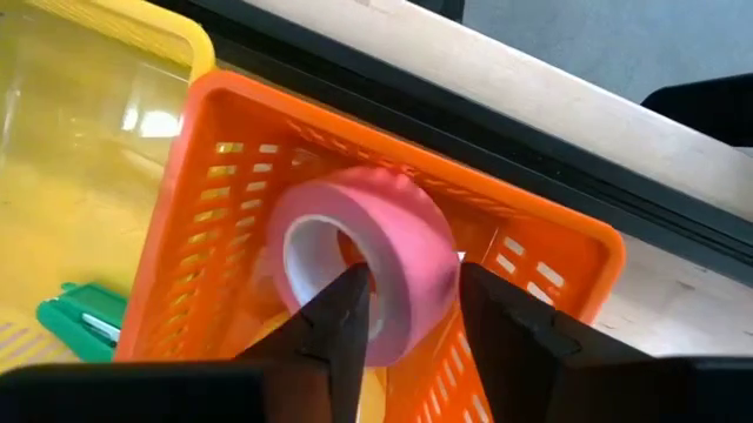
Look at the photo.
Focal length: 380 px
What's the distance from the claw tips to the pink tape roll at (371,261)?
1.5 centimeters
